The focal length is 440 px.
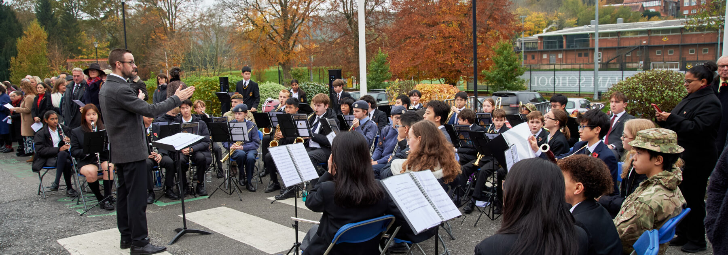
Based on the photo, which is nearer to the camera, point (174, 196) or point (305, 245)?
point (305, 245)

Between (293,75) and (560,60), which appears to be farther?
(560,60)

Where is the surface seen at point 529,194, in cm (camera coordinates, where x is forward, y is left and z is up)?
(206, -77, -31)

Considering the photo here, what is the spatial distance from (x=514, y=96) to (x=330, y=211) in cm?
1781

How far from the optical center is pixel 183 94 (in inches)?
182

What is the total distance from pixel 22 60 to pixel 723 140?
38.5 meters

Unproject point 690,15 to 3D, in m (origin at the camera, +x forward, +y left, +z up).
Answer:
(31.28, -23.11, 7.91)

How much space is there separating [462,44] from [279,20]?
48.3ft

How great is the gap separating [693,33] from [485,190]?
5865cm

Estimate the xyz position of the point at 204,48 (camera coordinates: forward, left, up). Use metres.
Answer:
(33.56, 12.08, 5.97)

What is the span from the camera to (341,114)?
8430 mm

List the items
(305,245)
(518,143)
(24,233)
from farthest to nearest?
(24,233) → (518,143) → (305,245)

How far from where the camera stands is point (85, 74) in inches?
370

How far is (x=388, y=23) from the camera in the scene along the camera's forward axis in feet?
106

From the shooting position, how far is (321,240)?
338 centimetres

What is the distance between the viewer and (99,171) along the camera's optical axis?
6711mm

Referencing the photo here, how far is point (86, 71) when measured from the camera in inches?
360

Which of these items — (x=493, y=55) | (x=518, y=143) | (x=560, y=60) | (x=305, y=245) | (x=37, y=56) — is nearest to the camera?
(x=305, y=245)

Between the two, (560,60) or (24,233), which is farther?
(560,60)

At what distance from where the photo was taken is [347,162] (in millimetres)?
3281

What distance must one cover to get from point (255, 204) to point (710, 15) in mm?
28962

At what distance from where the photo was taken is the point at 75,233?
559cm

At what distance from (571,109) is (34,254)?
19.7 m
